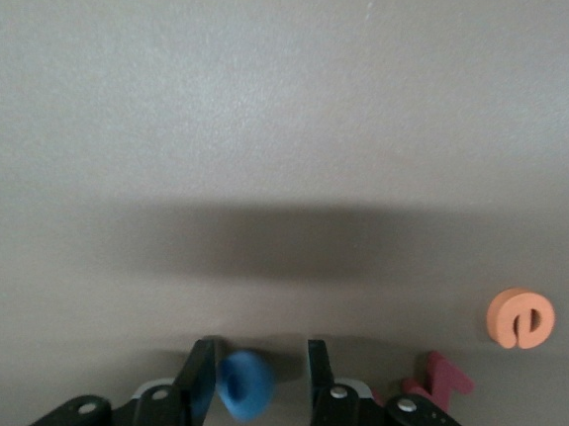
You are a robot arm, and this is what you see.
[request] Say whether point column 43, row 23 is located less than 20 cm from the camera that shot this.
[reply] Yes.
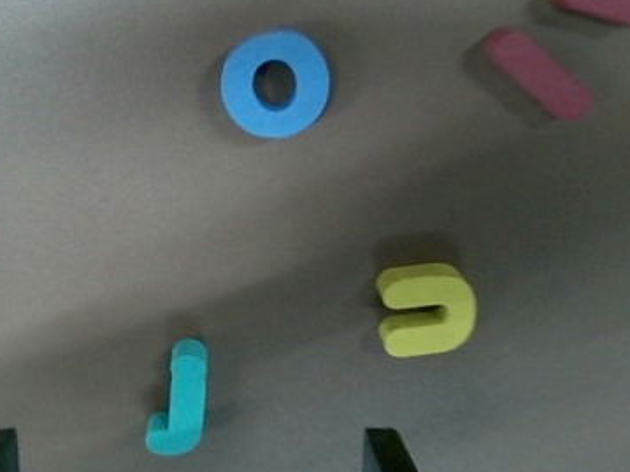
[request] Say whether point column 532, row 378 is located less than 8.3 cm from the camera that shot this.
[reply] No.
